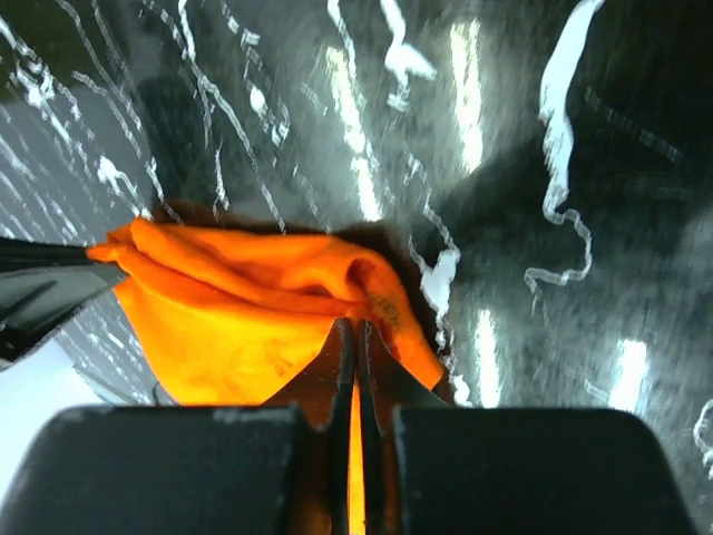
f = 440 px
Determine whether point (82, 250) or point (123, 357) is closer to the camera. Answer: It's point (82, 250).
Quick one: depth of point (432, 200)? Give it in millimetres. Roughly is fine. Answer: Roughly 128mm from the viewpoint.
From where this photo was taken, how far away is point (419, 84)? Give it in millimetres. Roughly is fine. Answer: Approximately 109mm.
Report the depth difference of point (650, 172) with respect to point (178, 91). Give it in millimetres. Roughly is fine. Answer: Close to -69mm.
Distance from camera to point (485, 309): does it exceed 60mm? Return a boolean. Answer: True
